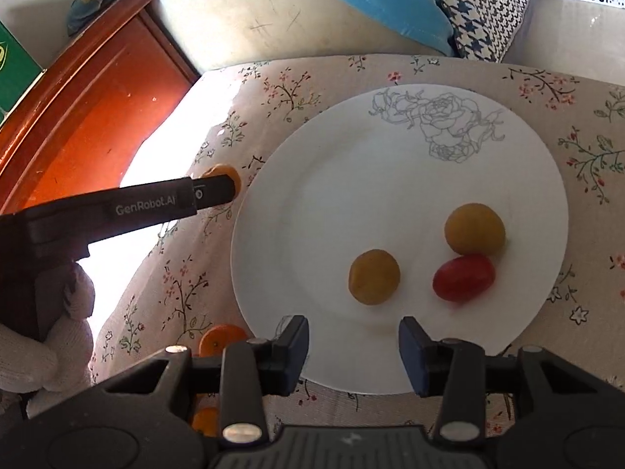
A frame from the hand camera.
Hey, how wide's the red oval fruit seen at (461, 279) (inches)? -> 0.8 inches
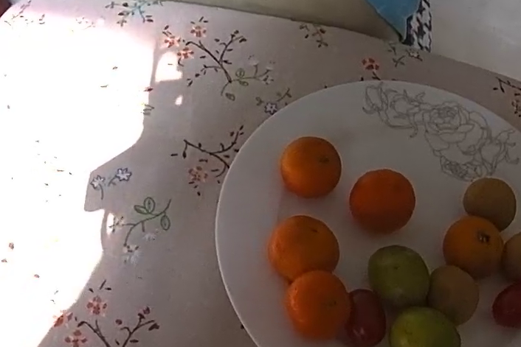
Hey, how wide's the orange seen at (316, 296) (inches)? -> 1.1 inches
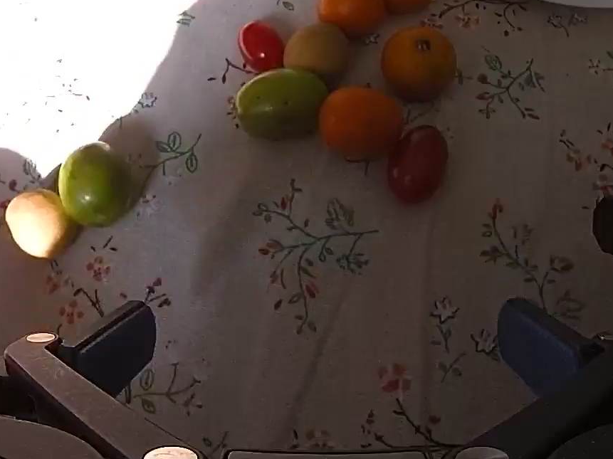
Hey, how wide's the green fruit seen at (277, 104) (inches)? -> 1.3 inches
